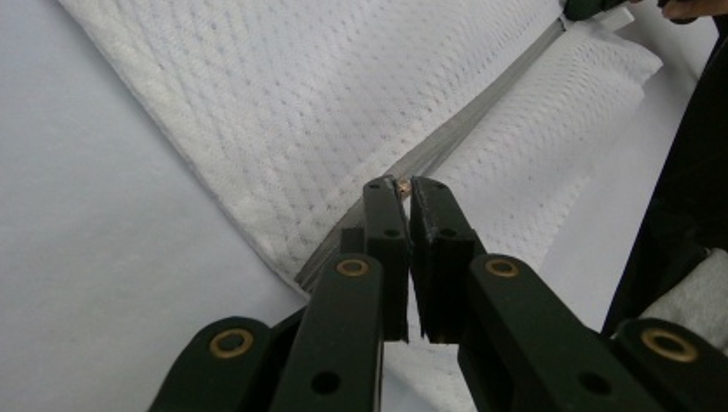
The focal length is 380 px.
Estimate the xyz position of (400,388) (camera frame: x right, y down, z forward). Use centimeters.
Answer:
(1.4, 6.9, 14.3)

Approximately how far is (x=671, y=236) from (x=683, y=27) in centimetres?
21.4

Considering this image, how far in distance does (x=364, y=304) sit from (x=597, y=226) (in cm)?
23.1

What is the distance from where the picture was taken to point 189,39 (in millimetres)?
127

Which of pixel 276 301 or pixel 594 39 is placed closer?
pixel 276 301

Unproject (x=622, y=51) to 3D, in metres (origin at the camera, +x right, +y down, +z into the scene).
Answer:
(0.176, -0.105, 0.255)

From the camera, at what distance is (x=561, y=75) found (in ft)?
0.734

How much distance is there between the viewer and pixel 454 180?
167mm

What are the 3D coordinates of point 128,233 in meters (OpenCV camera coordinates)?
(-0.068, 0.008, 0.109)

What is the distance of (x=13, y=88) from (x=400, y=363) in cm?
14.8

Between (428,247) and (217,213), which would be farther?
(217,213)

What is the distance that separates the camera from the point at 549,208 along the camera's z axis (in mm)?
197

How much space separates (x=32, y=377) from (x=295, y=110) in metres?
0.108

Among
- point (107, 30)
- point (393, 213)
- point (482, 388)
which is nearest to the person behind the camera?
point (482, 388)

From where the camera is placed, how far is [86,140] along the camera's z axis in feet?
0.354

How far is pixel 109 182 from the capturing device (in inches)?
4.28

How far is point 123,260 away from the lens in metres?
0.107

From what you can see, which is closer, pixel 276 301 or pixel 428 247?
pixel 428 247

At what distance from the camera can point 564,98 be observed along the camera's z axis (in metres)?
0.212

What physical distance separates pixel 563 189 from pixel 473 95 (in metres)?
0.071

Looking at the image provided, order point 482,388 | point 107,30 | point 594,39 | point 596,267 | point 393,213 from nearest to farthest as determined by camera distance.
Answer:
point 482,388
point 393,213
point 107,30
point 596,267
point 594,39

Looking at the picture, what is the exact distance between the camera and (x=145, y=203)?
4.42 inches

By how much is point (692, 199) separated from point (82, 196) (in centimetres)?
49.4
